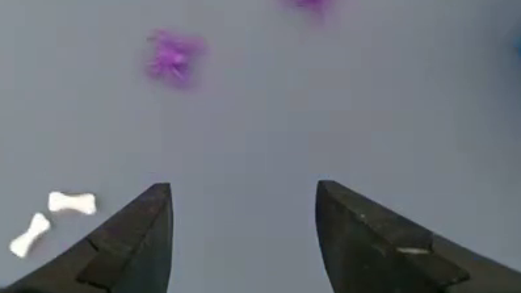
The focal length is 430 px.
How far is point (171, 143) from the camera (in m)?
0.21
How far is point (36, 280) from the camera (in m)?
0.06
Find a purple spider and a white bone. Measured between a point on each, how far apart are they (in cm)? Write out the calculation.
Purple spider: pixel (179, 49), depth ≈ 21.5 cm
White bone: pixel (38, 227), depth ≈ 22.4 cm
Gap in the image plane ≈ 11.9 cm
Depth gap = 22.4 − 21.5 = 0.9 cm
Distance = √(gap in the image plane² + depth gap²) = √(11.9² + 0.9²) = 11.9 cm
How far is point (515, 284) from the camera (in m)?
0.06
